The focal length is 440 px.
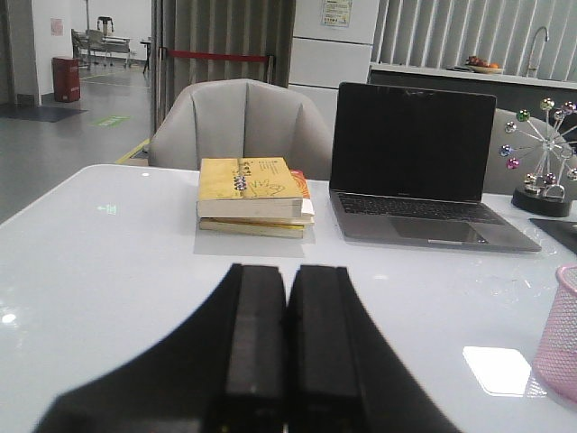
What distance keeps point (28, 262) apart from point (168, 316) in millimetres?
205

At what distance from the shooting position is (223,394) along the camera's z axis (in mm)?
70

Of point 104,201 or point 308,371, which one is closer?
point 308,371

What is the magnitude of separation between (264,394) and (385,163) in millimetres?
804

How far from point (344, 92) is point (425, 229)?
0.294m

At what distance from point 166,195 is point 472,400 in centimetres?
57.1

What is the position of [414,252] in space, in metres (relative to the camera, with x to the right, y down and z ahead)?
(0.180, 0.080, 0.639)

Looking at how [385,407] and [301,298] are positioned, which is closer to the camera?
[385,407]

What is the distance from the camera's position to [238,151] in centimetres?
121.0

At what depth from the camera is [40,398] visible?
1.096ft

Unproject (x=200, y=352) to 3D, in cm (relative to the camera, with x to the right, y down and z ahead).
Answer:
(-1.6, 2.8, 7.9)

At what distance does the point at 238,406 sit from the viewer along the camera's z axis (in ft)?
0.232

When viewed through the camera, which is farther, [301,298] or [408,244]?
[408,244]

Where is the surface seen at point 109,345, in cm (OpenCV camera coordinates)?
(-16.0, 13.3, 39.6)

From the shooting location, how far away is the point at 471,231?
2.351 ft

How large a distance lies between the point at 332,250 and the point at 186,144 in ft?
2.059

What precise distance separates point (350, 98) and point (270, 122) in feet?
1.379

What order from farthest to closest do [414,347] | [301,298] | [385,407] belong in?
1. [414,347]
2. [301,298]
3. [385,407]

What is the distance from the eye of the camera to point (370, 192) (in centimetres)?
85.6

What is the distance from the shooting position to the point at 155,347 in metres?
0.081

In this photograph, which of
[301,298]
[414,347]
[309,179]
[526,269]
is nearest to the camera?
[301,298]

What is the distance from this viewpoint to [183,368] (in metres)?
0.074

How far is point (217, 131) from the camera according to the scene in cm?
117.8
